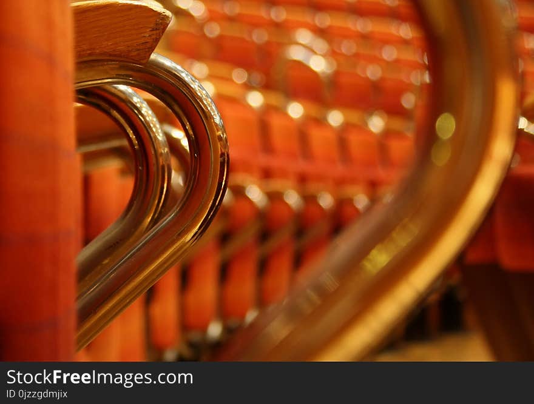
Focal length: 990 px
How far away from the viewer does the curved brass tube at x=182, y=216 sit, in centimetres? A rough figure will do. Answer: 94 centimeters
